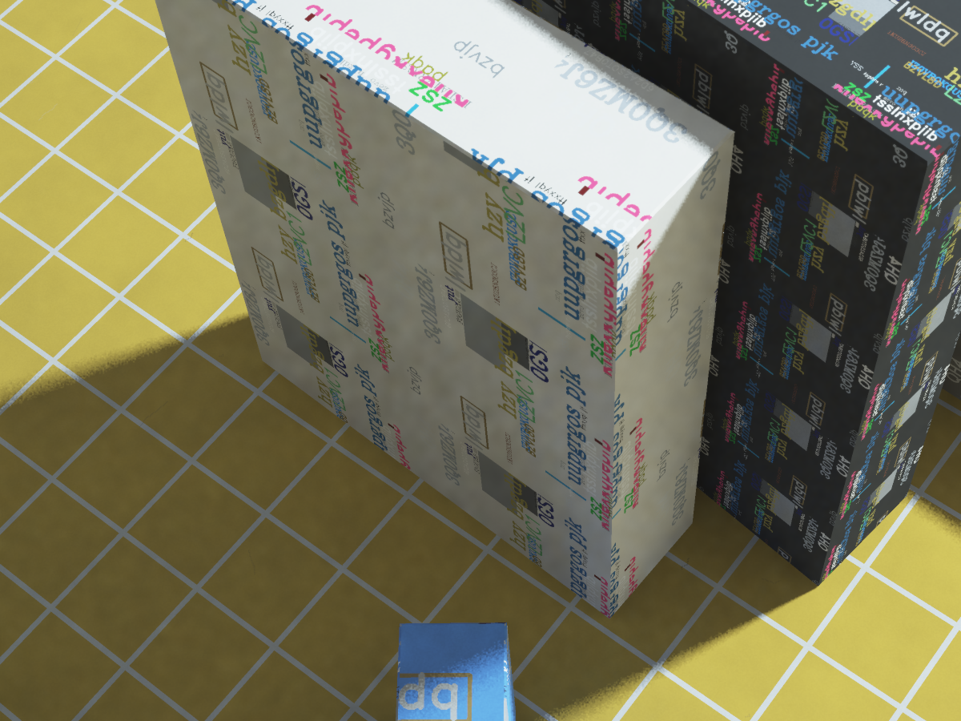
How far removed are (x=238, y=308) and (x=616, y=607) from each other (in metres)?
0.225

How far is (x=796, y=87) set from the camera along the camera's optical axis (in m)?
0.507

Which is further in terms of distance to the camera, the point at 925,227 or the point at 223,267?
the point at 223,267

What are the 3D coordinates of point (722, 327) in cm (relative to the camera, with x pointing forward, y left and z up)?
(63.5, -8.7, 1.2)

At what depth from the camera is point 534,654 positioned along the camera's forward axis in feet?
2.330

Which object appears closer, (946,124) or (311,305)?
(946,124)

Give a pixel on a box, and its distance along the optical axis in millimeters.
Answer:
[474, 255], 564 millimeters

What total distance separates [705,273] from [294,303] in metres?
0.202

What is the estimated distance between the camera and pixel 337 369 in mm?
729

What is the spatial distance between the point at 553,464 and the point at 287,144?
0.488ft

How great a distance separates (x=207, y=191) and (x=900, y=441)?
0.354 metres

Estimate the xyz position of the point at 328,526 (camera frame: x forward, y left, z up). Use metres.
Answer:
(0.745, 0.064, -0.070)

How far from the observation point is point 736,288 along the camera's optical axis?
609 mm

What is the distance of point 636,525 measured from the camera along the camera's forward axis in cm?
67.0

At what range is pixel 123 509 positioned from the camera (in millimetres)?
754

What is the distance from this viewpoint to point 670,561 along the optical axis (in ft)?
2.390

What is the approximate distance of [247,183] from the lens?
0.653 meters

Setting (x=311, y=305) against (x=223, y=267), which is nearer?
(x=311, y=305)
